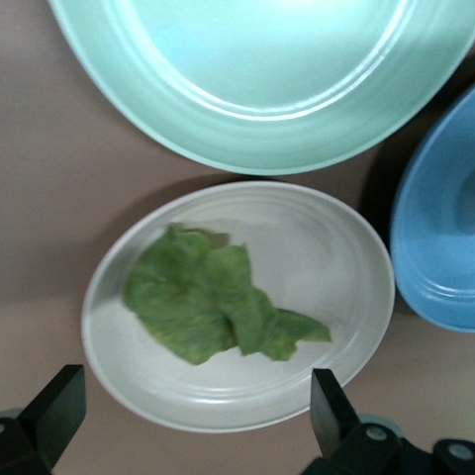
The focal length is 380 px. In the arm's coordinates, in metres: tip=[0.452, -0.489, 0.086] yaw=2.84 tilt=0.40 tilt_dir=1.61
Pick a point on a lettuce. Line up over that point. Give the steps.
Lettuce: at (190, 289)
Going straight down, the gripper lands at: (187, 291)
Offset right in the image ≈ 0.002 m
Offset up in the image ≈ 0.001 m
Image right, in the arm's axes = (cos(yaw), sin(yaw)) = (cos(2.84), sin(2.84)) = (-0.955, 0.297)
Image up, in the arm's axes = (-sin(yaw), cos(yaw)) = (-0.297, -0.955)
Move = offset right × image right + offset up × image up = 0.002 × (-0.955, 0.297) + 0.001 × (-0.297, -0.955) = (-0.002, 0.000) m
New position = tip + move = (0.452, -0.489) + (-0.002, 0.000) = (0.450, -0.489) m
Length of the move = √((-0.002)² + 0.000²) = 0.002 m
Lined up to begin with (within 0.02 m)? 0.002 < 0.02, so yes
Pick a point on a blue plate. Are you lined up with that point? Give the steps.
Blue plate: at (462, 277)
Going straight down, the gripper lands at: (187, 291)
Offset right in the image ≈ 0.199 m
Offset up in the image ≈ -0.022 m (measured in the arm's xy plane; from this camera angle, the point appears above the landing spot)
Image right, in the arm's axes = (cos(yaw), sin(yaw)) = (cos(2.84), sin(2.84)) = (-0.955, 0.297)
Image up, in the arm's axes = (-sin(yaw), cos(yaw)) = (-0.297, -0.955)
Move = offset right × image right + offset up × image up = 0.199 × (-0.955, 0.297) + (-0.022) × (-0.297, -0.955) = (-0.184, 0.080) m
New position = tip + move = (0.452, -0.489) + (-0.184, 0.080) = (0.268, -0.409) m
Length of the move = √((-0.184)² + 0.080²) = 0.201 m
Lined up (within 0.02 m)? 0.201 ≥ 0.02, so no
